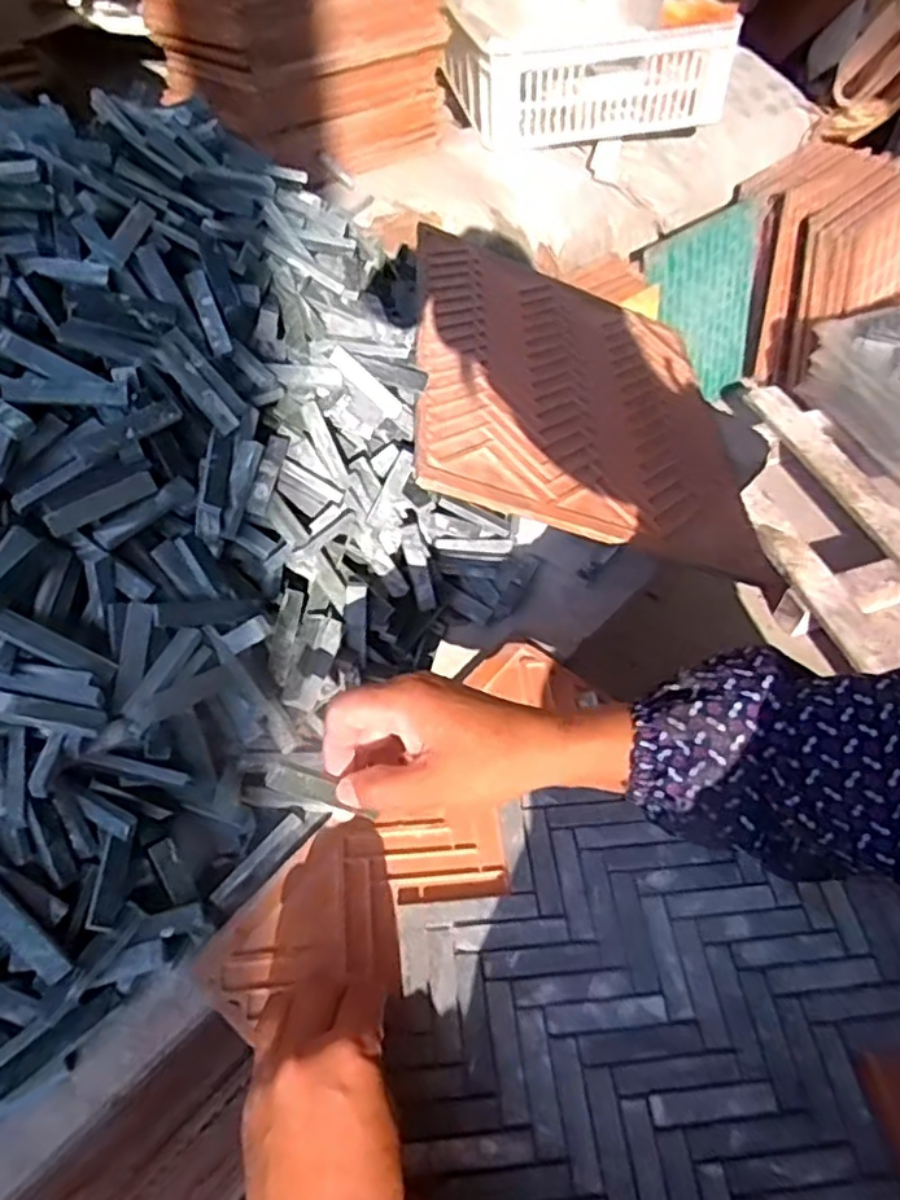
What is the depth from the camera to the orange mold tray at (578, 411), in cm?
62.0
